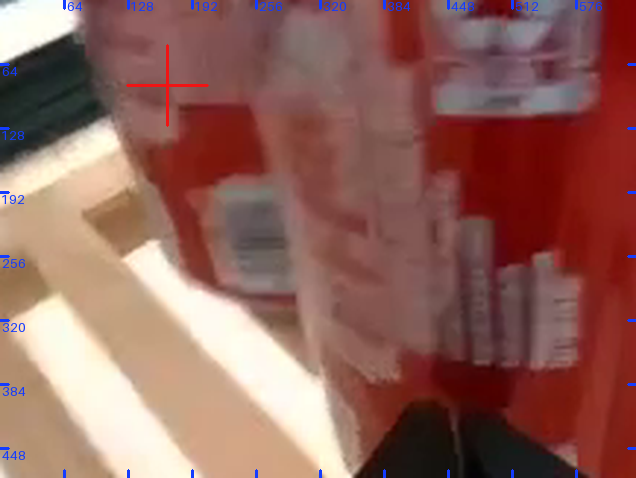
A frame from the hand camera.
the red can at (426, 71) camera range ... 7.9 centimeters.
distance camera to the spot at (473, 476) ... 8.6 centimeters.
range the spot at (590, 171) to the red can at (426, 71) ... 1.7 centimeters.
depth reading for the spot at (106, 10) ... 14.8 centimeters.
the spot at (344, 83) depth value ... 8.5 centimeters.
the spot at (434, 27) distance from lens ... 7.6 centimeters.
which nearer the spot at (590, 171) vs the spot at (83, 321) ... The spot at (590, 171).
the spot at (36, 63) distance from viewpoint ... 60.1 centimeters.
